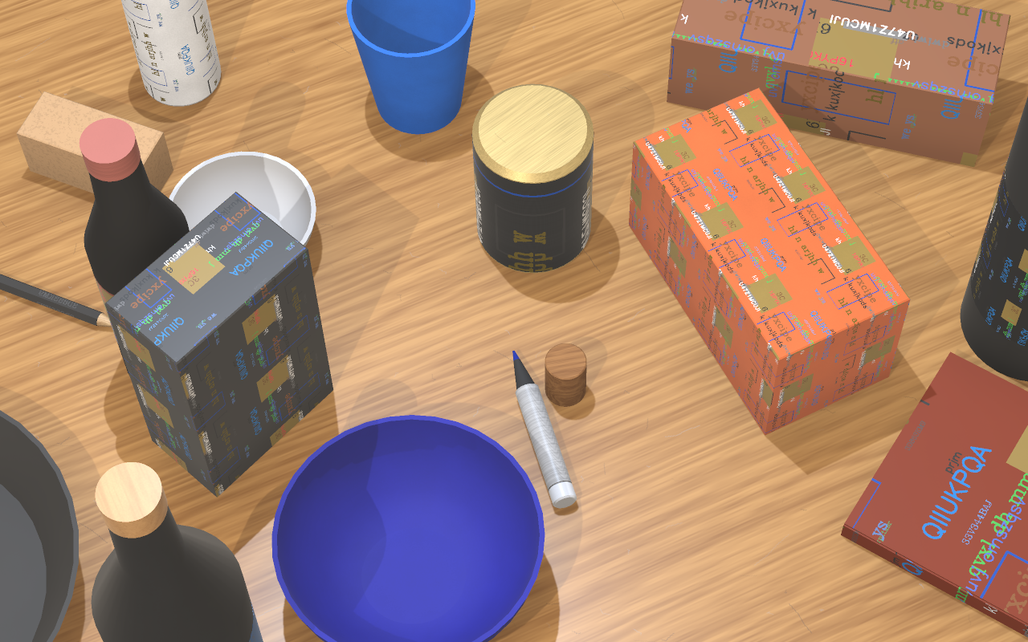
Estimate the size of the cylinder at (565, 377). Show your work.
Physical size ≈ 4.1 cm
Edge pixels: (565, 343), (565, 406)
Size in the image = 406 - 343 = 63 px
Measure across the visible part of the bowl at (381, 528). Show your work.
Physical size ≈ 15.5 cm
Edge pixels: (273, 528), (544, 528)
Size in the image = 544 - 273 = 271 px
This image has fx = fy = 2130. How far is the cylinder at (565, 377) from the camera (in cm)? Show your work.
Depth = focal length × physical size / size in the image = 2130 × 4.1 / 63 = 138.6 cm
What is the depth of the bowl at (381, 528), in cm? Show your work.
Depth = focal length × physical size / size in the image = 2130 × 15.5 / 271 = 121.8 cm
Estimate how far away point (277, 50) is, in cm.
146.6
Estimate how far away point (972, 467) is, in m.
1.279
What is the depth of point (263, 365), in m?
1.233
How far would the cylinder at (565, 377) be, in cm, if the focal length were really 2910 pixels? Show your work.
Depth = focal length × physical size / size in the image = 2910 × 4.1 / 63 = 189.4 cm
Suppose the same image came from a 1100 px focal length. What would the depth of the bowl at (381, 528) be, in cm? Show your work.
Depth = focal length × physical size / size in the image = 1100 × 15.5 / 271 = 62.9 cm
